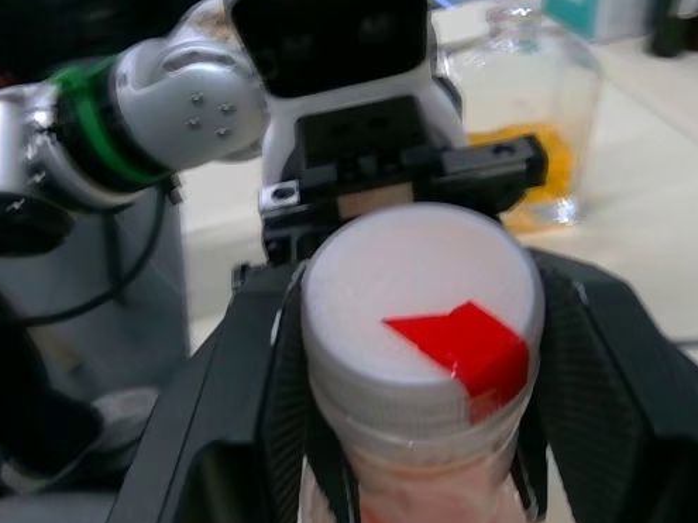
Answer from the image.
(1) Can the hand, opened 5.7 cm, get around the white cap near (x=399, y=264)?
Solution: Yes
